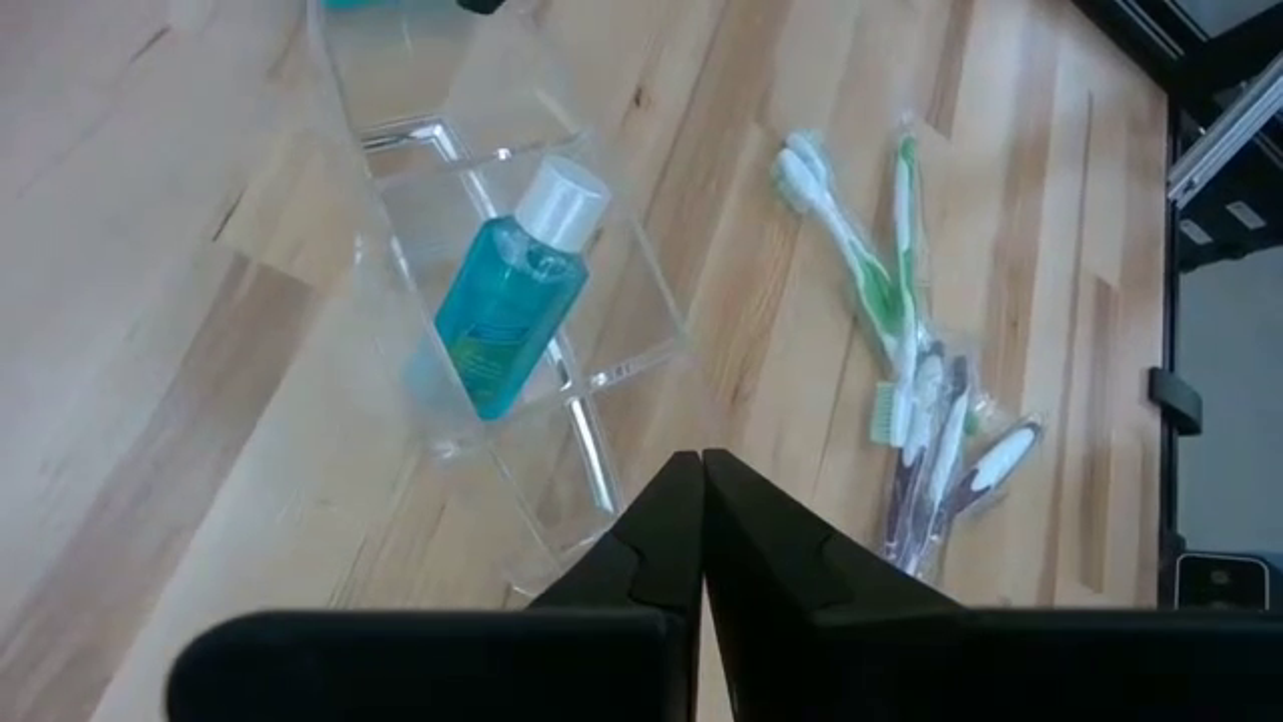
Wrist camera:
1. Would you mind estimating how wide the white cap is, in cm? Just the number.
2.1
